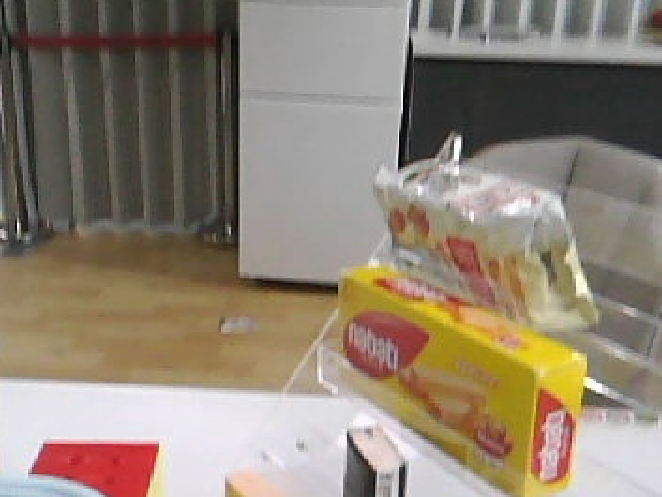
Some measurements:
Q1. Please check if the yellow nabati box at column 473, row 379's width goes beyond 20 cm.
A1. No.

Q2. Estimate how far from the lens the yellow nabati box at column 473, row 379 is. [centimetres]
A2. 54.1 cm.

